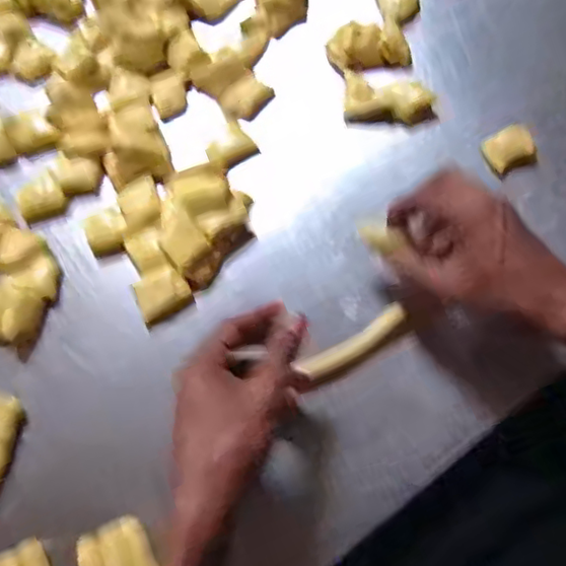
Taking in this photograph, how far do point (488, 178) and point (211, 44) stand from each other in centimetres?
30.3

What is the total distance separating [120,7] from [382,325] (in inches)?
15.96

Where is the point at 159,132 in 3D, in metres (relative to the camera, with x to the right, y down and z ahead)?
(-0.113, -0.141, 0.576)

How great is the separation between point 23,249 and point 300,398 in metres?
0.27

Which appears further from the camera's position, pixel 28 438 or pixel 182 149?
pixel 182 149

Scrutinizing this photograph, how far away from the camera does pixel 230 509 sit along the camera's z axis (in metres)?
0.37

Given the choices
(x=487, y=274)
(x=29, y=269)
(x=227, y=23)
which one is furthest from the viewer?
(x=227, y=23)

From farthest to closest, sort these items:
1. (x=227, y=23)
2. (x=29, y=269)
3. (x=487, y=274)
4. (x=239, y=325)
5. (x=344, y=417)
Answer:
(x=227, y=23) > (x=29, y=269) > (x=344, y=417) > (x=239, y=325) > (x=487, y=274)

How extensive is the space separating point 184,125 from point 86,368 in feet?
0.77

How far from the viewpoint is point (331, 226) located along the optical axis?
0.53 m

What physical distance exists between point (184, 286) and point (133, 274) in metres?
0.05

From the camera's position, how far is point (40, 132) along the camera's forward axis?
593 mm

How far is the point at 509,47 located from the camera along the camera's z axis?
0.57m

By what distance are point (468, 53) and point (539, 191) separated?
0.16m

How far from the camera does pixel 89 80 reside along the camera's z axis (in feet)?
1.93

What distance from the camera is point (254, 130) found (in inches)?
22.33

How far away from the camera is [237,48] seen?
61.0 cm

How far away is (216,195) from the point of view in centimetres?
51.7

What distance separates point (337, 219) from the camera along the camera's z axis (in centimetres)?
53.1

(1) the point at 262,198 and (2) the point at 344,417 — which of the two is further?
(1) the point at 262,198

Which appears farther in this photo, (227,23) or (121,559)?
(227,23)

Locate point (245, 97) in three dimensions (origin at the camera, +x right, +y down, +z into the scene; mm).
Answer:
(-33, -172, 567)

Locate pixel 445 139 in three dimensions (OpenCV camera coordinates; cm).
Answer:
(14.8, -13.1, 54.4)
